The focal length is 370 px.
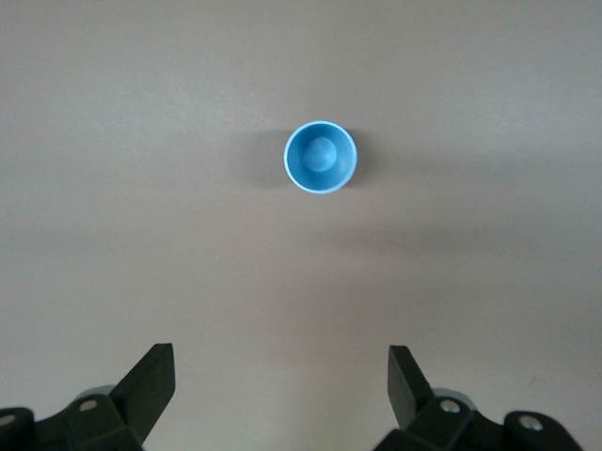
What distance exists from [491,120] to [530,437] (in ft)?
1.570

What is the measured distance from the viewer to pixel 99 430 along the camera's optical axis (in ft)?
0.315

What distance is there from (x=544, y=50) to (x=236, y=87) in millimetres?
398

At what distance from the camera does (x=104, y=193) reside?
51.4cm

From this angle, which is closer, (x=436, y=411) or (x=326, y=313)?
(x=436, y=411)

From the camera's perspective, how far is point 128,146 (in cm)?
49.8

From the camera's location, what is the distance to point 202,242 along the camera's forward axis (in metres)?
0.529

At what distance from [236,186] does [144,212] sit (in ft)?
0.458

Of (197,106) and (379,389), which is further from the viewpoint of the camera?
(379,389)

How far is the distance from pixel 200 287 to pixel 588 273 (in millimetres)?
574

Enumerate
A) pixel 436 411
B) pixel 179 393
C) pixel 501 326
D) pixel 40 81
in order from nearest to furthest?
pixel 436 411
pixel 40 81
pixel 501 326
pixel 179 393

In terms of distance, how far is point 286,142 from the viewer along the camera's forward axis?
1.623ft

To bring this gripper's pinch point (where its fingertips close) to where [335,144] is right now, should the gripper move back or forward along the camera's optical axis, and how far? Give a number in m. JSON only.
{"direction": "forward", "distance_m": 0.312}

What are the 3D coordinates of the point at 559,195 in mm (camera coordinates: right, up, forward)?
(357, 47, 505)

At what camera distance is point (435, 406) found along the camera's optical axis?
0.107m

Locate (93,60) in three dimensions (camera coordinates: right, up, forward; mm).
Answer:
(-275, 221, 472)

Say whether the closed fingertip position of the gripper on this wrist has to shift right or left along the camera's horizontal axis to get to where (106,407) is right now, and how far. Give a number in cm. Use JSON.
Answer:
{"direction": "left", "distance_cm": 4.9}

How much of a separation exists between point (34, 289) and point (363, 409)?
0.549 m

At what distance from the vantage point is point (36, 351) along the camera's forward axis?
57.7 cm

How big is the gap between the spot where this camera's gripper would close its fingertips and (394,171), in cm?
38.9

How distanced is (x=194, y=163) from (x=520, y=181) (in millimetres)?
452

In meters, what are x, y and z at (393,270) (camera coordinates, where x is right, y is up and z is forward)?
(0.132, -0.060, 0.535)

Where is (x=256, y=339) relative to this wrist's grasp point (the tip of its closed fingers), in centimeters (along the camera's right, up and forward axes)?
(-6.4, -10.9, 40.1)

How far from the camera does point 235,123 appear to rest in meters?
0.488

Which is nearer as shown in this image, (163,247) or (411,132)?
(411,132)

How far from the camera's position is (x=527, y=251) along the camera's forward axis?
1.723ft

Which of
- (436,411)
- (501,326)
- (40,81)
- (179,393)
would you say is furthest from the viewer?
(179,393)
